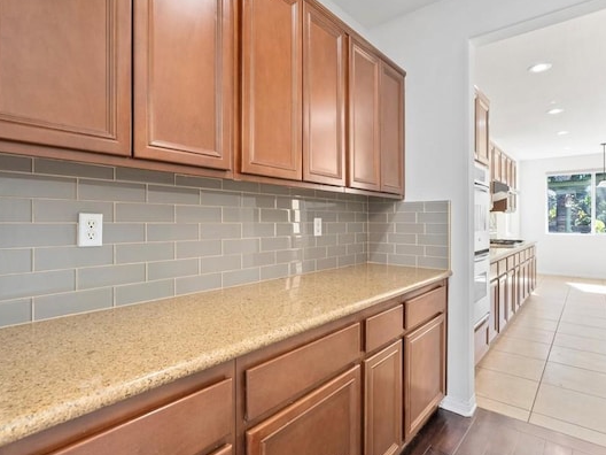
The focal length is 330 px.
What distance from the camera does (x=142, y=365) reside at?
0.77m

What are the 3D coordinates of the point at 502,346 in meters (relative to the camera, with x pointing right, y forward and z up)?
(1.92, 3.09, -1.14)

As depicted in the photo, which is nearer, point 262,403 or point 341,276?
point 262,403

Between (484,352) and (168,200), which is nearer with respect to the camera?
(168,200)

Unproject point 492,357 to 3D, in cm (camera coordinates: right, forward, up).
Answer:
(168, 284, -115)

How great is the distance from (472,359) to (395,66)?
6.48 feet

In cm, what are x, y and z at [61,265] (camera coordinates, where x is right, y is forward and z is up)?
(-78, 113, -12)

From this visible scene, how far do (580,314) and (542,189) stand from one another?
390cm

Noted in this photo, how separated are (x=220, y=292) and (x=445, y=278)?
1.38 metres

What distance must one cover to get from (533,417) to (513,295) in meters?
2.01

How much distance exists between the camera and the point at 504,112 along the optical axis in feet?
13.5

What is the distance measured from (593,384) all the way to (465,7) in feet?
9.23

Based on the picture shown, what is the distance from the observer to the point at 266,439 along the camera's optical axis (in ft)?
3.21

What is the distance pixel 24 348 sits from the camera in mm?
881

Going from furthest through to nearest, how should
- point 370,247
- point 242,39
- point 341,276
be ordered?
point 370,247
point 341,276
point 242,39

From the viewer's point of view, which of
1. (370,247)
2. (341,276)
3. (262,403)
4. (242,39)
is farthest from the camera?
(370,247)

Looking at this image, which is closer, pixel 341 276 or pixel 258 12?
pixel 258 12

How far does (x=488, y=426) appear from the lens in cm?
191

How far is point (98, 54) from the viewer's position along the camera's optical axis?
959 mm

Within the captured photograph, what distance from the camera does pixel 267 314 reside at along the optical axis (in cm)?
117

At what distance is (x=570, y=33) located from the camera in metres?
2.41

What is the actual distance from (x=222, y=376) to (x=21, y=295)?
0.69 m

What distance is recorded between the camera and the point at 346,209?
230 cm
